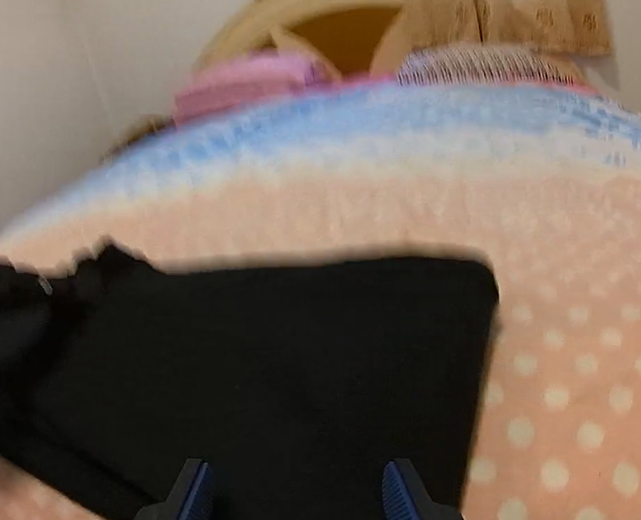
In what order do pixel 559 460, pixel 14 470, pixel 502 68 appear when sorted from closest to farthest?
1. pixel 559 460
2. pixel 14 470
3. pixel 502 68

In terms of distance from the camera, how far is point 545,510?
93 mm

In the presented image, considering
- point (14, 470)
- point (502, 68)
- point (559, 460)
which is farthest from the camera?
point (502, 68)

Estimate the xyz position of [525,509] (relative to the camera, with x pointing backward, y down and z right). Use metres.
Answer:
(-0.096, 0.067, 0.060)

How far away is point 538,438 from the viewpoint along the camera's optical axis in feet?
0.377

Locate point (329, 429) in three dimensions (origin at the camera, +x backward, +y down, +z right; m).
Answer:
(-0.134, 0.056, 0.004)

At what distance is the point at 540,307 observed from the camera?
174mm

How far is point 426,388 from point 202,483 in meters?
0.082

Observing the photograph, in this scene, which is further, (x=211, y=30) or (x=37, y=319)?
(x=211, y=30)

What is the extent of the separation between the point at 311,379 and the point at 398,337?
0.123 ft

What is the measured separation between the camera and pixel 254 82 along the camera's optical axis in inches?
62.64

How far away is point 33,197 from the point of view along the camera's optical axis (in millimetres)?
1787

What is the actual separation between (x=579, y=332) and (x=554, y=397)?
0.132ft

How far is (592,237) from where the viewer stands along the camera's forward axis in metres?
0.221

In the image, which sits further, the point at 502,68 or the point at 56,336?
the point at 502,68

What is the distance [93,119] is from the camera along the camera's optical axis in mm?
2119

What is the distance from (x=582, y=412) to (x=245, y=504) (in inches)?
4.62

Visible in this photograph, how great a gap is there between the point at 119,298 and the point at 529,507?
0.223m

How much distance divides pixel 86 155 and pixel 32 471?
2338 millimetres

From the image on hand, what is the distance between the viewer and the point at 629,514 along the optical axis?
8.0 centimetres

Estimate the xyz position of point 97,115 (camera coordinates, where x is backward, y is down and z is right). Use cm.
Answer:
(-213.8, -90.1, -123.7)

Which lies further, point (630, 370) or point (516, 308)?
point (516, 308)

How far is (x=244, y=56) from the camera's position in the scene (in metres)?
1.907
